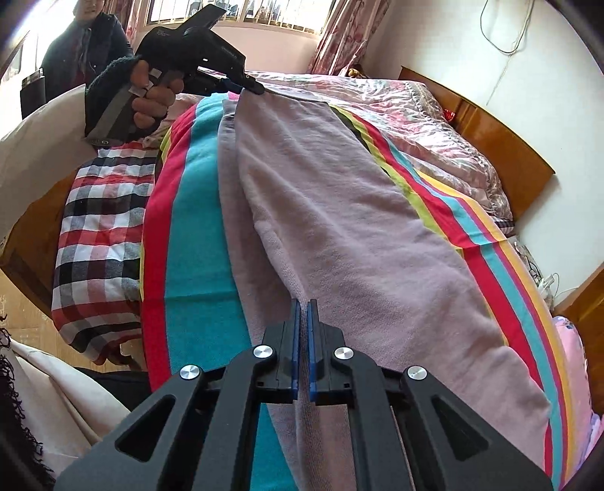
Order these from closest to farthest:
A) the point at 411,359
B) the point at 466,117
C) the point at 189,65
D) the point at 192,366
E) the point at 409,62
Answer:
the point at 192,366
the point at 411,359
the point at 189,65
the point at 466,117
the point at 409,62

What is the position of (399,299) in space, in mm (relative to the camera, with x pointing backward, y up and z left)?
(-157, -36, -70)

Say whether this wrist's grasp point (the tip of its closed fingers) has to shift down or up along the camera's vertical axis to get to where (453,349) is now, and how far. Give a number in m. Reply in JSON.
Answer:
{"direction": "down", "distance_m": 0.044}

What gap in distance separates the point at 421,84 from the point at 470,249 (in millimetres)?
1684

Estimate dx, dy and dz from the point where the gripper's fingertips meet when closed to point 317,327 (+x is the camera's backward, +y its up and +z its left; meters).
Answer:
(0.033, 0.003, -0.005)

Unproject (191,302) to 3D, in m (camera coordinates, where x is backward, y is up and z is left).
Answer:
(-0.144, -0.036, 0.077)

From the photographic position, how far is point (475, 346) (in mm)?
151

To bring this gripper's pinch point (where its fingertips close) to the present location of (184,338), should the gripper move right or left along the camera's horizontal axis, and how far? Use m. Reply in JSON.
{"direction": "left", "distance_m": 0.078}

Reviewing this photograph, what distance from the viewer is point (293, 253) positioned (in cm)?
16.9

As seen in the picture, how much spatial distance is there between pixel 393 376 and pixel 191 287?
0.139 metres

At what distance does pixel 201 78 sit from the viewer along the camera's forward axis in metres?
0.220

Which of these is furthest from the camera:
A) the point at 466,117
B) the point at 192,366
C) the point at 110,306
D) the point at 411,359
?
the point at 466,117

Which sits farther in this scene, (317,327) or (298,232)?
(298,232)

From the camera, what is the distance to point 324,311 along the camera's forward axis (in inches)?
5.84

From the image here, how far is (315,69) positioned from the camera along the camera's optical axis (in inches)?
64.02

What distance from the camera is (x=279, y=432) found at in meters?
0.101

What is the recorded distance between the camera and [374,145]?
1.258ft

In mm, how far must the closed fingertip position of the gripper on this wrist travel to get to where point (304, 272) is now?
39

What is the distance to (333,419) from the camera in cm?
10.4

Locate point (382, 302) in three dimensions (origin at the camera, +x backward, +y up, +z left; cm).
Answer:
(-15.3, -3.7, -5.5)

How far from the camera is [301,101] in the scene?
30.4cm

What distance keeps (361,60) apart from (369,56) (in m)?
0.103

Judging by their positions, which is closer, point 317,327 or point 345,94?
point 317,327

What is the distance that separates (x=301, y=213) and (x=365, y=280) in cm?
7.3

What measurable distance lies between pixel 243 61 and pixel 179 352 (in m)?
0.298

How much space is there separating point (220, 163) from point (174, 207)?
69mm

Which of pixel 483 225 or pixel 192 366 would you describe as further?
pixel 483 225
